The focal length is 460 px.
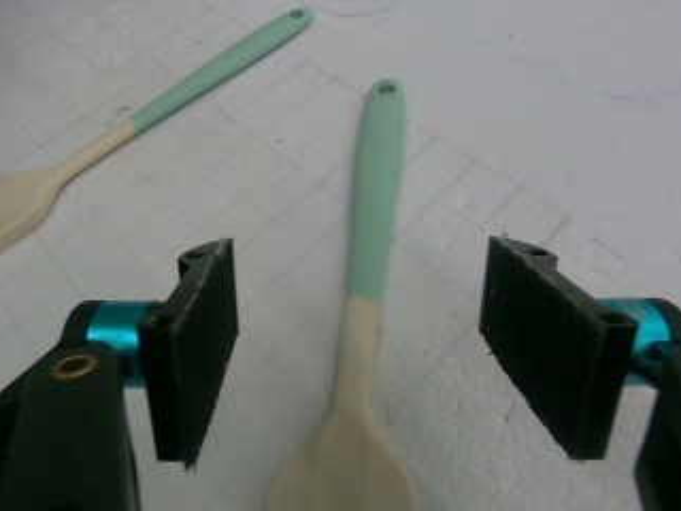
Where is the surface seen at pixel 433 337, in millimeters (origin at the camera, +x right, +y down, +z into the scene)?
(29, 26, 148)

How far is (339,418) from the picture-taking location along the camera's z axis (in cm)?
13.8

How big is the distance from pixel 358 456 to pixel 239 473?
0.115ft

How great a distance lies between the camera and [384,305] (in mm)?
155

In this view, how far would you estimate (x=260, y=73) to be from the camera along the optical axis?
0.219 meters

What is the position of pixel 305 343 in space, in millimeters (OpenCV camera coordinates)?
(-12, 29, 151)

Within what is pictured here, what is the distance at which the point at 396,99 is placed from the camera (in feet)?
0.658

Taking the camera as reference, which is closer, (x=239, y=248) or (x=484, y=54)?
(x=239, y=248)

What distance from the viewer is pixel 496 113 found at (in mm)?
193

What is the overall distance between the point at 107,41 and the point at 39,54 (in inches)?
1.57

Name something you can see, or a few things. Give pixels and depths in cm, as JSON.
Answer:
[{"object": "spoon", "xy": [373, 179], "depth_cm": 18.0}]

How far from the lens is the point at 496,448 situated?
5.17 inches

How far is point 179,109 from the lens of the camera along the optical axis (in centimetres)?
21.1

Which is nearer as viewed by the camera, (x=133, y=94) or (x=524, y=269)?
(x=524, y=269)

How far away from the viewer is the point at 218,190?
185mm

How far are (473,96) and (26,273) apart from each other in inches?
7.70

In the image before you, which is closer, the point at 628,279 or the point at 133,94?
the point at 628,279

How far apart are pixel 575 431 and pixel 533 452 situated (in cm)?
6.6
